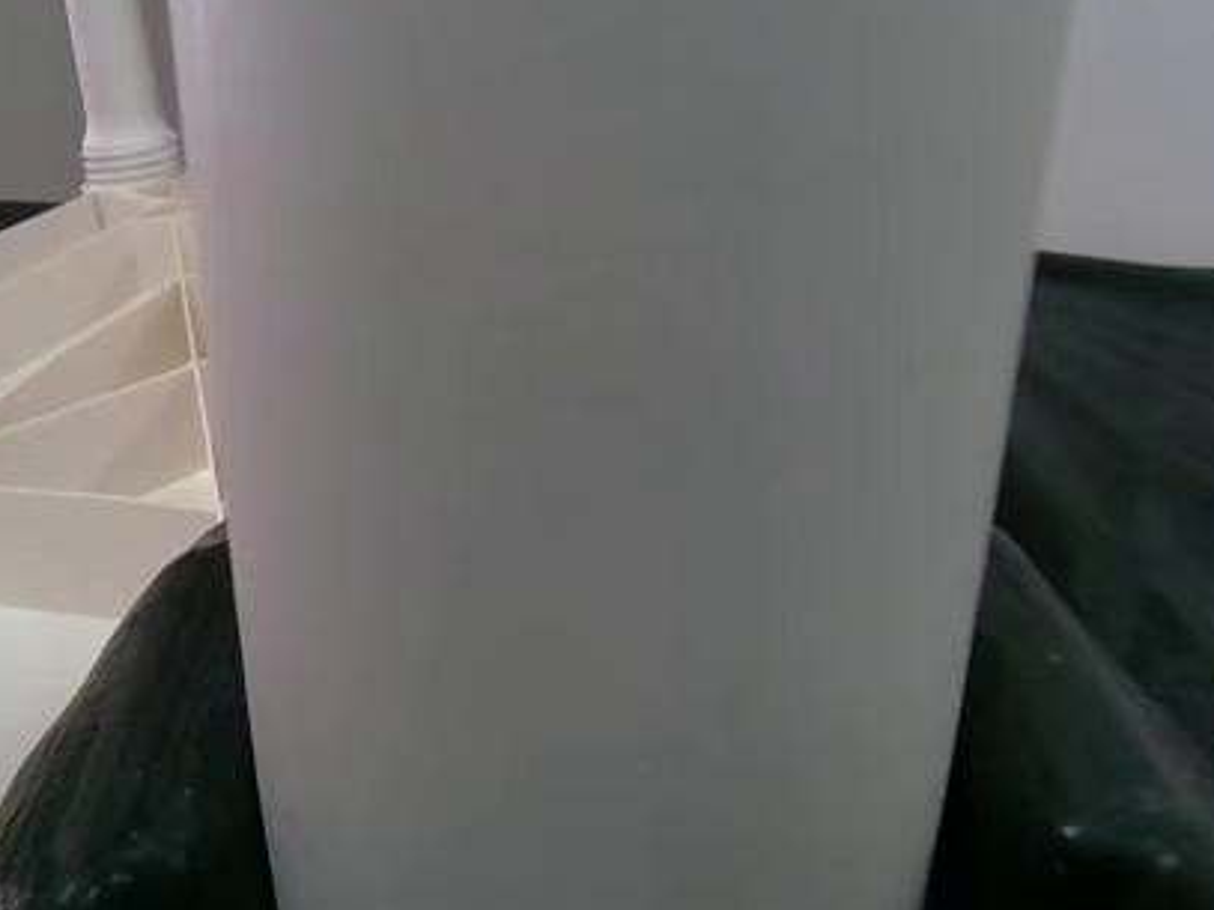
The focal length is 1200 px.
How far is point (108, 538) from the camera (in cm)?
30.3
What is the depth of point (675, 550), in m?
0.05
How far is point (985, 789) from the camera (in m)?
0.06
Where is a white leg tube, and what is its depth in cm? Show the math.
Position in the image: (562, 869)
Edges: (219, 444), (997, 444)
Apparent span = 997 − 219 = 778 px
Physical span ≈ 3.7 cm
Depth = focal length × physical span ÷ apparent span = 1200 × 3.7 ÷ 778 = 5.7 cm
